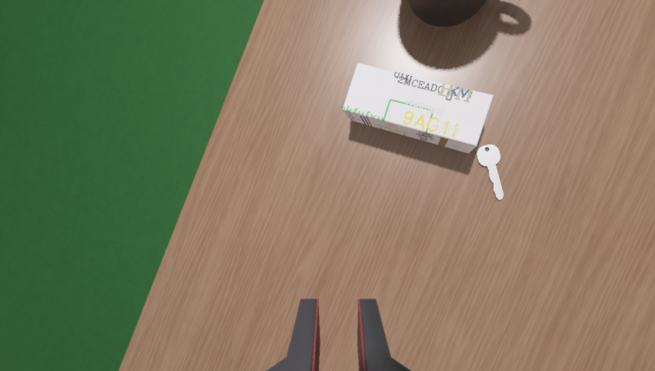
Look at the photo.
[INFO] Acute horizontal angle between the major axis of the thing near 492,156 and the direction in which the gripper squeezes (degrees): 78
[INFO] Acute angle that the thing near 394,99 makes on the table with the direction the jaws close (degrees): 19
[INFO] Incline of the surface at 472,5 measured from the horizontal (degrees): 84
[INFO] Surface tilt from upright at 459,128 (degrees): 90
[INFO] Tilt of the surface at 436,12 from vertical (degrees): 6
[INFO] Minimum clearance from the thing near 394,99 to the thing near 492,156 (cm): 0.6
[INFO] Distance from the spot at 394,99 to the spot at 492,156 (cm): 10.0
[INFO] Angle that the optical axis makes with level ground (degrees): 76
